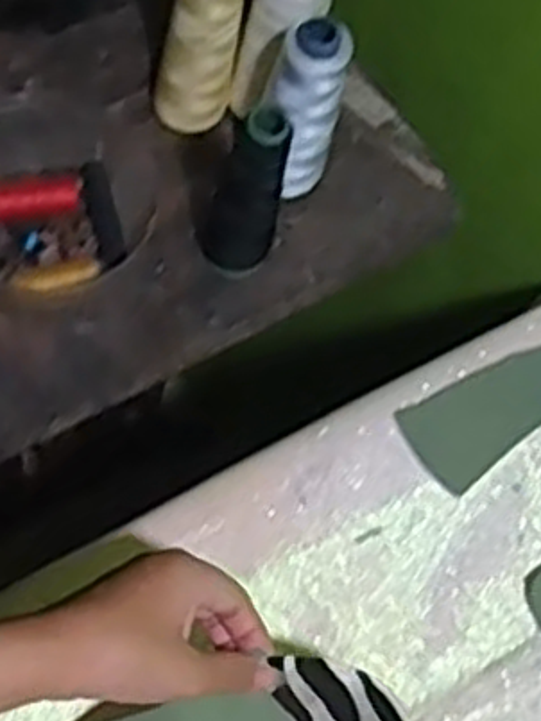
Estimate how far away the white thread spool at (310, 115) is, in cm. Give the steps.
Endpoints: (328, 16), (282, 199)
Real span ≈ 10.4 cm
Span in pixels = sqrt((328 - 282)^2 + (199 - 16)^2) = 189 px
Focal length ≈ 1130 px
Distance from the camera = focal length * real span / span in pixels = 1130 * 10.4 / 189 = 62.2 cm
